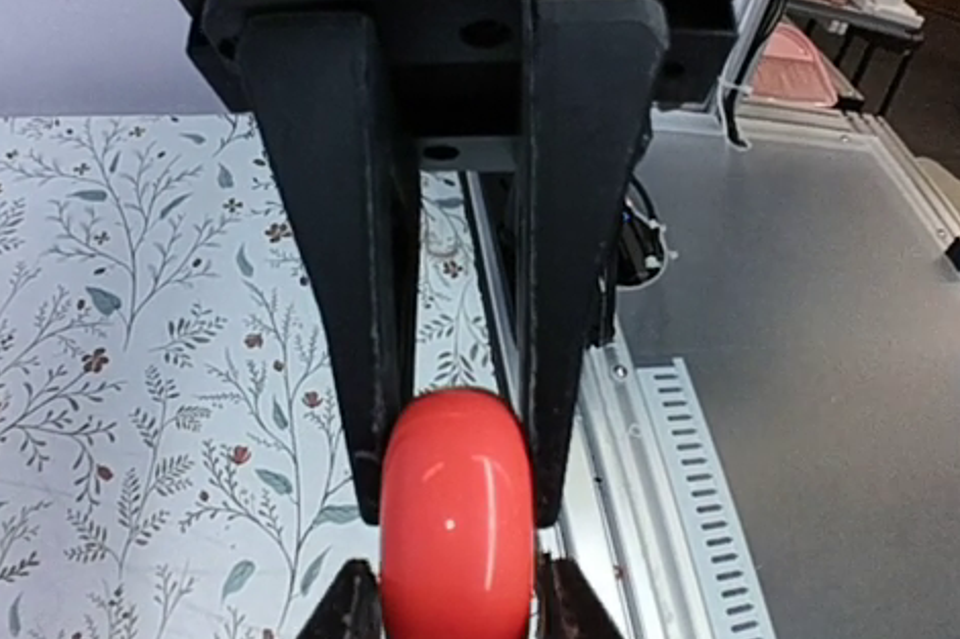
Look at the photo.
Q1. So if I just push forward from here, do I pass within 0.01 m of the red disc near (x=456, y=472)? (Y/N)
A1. N.

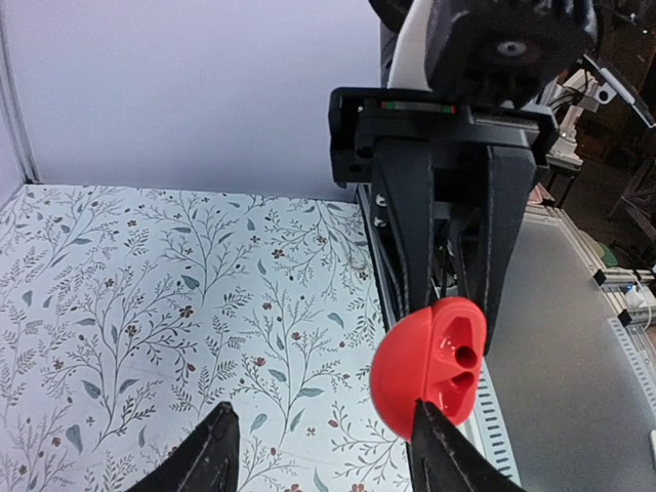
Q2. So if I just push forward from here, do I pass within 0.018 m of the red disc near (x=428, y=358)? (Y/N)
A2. N.

